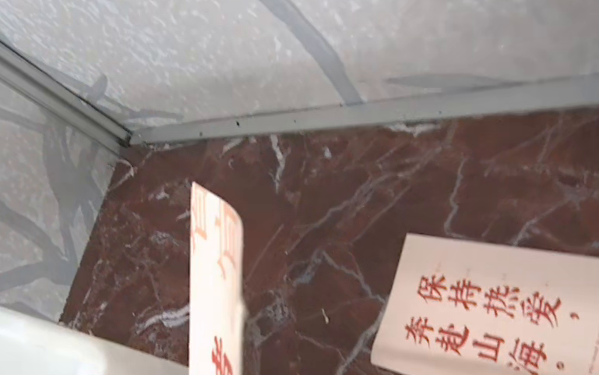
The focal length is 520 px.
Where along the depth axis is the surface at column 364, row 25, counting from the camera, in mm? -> 429 millimetres.
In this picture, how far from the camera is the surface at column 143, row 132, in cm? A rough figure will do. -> 71 centimetres.
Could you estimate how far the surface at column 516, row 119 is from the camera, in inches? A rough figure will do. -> 16 inches.
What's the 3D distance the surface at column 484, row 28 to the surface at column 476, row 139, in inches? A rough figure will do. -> 3 inches.
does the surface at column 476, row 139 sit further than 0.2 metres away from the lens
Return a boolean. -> True
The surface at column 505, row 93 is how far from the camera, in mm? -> 420 millimetres.
